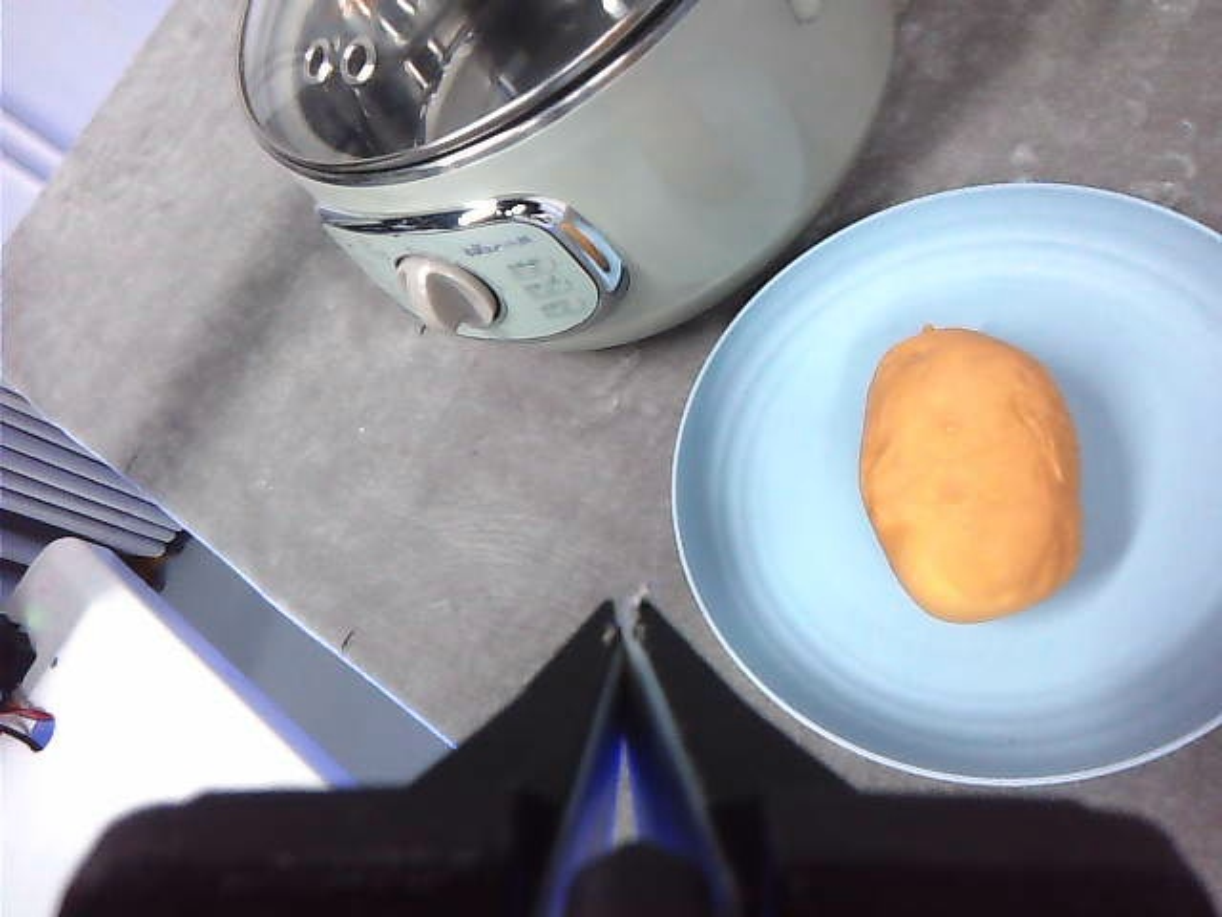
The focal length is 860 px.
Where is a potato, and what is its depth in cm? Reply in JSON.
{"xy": [972, 472], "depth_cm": 23.7}
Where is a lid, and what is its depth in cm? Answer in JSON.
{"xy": [442, 65], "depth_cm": 40.6}
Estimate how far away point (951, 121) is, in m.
0.353
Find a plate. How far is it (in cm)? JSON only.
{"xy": [783, 497], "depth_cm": 31.7}
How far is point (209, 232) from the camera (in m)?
0.567
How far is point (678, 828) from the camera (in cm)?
8.7
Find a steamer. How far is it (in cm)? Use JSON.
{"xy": [650, 172], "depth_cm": 28.0}
